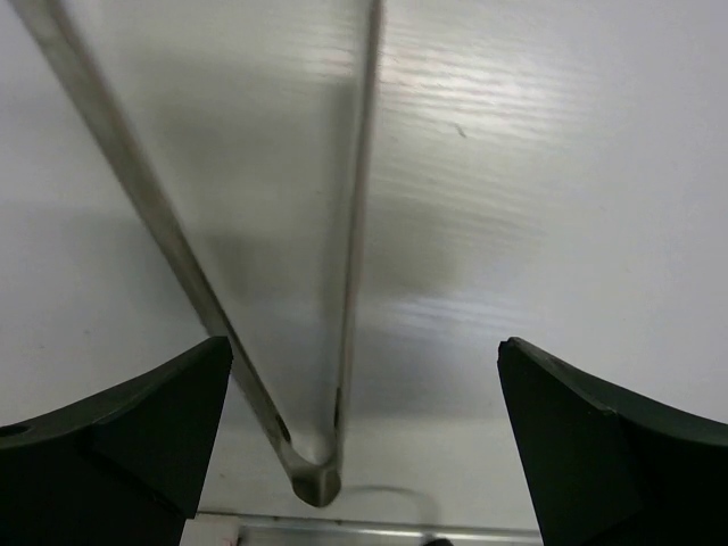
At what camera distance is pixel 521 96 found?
0.16 m

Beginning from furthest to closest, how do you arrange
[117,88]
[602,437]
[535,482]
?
[117,88] → [535,482] → [602,437]

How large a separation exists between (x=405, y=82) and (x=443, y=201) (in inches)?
1.72

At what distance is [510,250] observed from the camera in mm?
176

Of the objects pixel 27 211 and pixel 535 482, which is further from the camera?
pixel 27 211

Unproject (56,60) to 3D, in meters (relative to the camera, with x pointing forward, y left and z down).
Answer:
(0.143, 0.102, -0.070)

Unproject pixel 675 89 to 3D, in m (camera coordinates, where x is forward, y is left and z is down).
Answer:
(0.158, -0.108, -0.068)

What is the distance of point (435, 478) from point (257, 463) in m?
0.08

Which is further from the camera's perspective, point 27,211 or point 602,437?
point 27,211

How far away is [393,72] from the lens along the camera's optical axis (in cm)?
15.0

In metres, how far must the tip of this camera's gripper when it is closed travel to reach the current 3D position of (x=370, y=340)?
0.04

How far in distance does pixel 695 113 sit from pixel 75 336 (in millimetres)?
251

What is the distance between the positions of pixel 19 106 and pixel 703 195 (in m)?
0.25

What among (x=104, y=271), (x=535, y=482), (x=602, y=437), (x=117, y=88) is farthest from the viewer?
(x=104, y=271)

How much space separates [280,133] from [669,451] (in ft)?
0.46

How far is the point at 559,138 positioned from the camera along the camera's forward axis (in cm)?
16.1

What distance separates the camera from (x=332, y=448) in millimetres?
204

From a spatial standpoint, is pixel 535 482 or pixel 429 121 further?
pixel 429 121

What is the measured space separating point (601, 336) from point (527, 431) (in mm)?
91

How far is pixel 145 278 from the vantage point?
0.17 m

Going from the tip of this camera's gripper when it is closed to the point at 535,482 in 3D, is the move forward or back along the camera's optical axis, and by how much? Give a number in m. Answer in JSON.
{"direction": "back", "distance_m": 0.032}

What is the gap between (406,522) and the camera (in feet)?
0.73

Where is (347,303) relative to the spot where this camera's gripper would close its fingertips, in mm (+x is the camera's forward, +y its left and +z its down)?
(30, 7, -12)

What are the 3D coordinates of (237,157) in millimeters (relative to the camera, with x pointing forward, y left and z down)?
(157, 47, -43)

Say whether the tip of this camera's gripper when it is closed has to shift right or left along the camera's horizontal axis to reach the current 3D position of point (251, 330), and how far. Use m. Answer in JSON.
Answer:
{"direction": "left", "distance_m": 0.046}

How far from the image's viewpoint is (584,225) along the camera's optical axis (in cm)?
17.4

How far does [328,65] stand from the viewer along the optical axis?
14.8 centimetres
